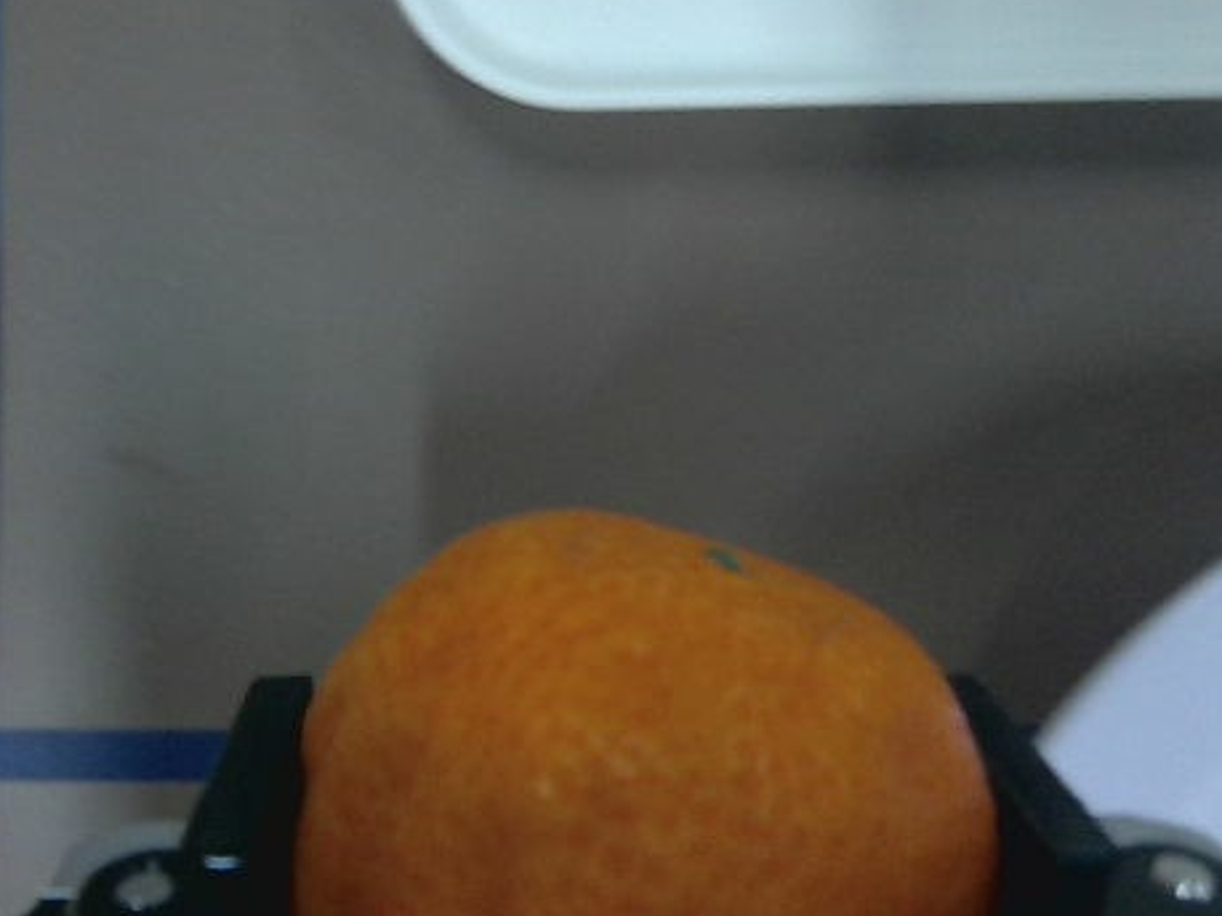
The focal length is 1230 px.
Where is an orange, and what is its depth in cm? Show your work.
Pixel: (600, 720)
Opposite edges: (310, 716), (962, 716)
Size in the image = 962 - 310 = 652 px
Physical size: about 7.2 cm
Depth = focal length * physical size / size in the image = 1230 * 7.2 / 652 = 13.6 cm
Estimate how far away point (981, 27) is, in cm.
21.4
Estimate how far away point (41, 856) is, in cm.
22.5
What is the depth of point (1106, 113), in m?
0.218
